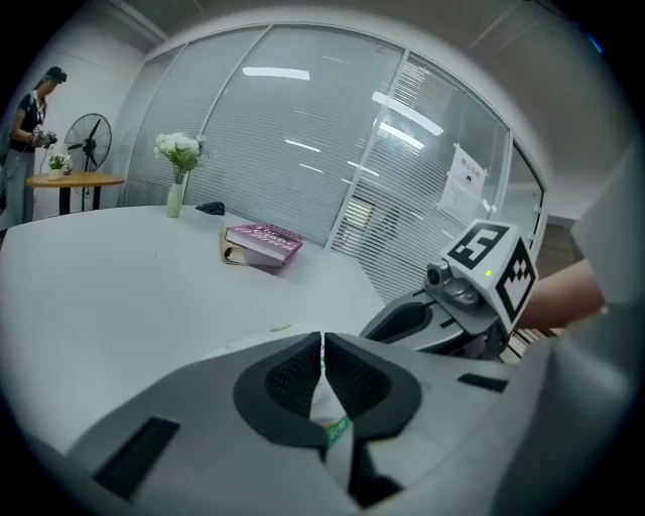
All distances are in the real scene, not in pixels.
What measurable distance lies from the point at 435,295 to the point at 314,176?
0.833 metres

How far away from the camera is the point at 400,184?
30.49 inches

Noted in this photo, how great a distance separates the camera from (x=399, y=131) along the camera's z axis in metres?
0.684

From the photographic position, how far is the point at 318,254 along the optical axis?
0.707m

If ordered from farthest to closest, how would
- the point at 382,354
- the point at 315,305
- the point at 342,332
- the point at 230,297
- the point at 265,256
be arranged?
the point at 265,256 > the point at 315,305 > the point at 342,332 > the point at 230,297 > the point at 382,354

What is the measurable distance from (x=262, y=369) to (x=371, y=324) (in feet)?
0.480

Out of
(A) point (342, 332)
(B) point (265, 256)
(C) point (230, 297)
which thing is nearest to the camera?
(C) point (230, 297)

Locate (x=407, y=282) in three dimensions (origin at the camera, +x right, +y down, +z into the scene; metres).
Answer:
(0.574, 0.163, 0.935)

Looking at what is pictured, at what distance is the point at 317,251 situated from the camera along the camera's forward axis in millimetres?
747

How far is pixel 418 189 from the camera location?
77.4cm

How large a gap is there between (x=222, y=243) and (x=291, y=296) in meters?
0.236

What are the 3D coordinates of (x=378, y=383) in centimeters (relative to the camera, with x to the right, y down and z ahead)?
(2.5, 5.5, 5.4)

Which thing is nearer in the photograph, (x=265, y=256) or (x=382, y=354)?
(x=382, y=354)

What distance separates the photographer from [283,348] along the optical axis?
0.076 metres

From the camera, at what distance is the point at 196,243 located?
345 mm

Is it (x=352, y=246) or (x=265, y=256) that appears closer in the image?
(x=265, y=256)

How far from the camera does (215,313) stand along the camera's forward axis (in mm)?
190

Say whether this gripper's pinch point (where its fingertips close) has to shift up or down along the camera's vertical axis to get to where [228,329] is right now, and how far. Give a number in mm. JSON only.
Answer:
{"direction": "down", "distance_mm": 43}

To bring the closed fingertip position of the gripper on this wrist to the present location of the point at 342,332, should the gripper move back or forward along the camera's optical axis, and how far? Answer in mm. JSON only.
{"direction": "forward", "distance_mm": 151}

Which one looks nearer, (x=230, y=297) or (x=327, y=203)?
(x=230, y=297)

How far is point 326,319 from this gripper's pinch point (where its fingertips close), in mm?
183

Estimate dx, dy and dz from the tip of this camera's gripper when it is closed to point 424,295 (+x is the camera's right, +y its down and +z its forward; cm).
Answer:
(11.2, -1.0, 4.5)

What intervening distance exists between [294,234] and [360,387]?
0.498m

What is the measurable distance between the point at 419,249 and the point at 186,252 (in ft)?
3.629

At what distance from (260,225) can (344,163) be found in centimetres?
60.3

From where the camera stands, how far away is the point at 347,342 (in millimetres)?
88

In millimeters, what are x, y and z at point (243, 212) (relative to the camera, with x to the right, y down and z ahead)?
(-481, -285, 856)
